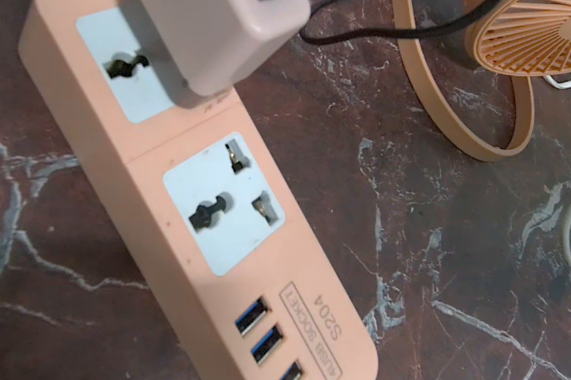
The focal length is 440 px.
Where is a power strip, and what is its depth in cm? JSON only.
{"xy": [190, 185], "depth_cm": 13.4}
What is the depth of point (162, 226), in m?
0.126
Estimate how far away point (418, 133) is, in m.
0.259
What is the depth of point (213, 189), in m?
0.138
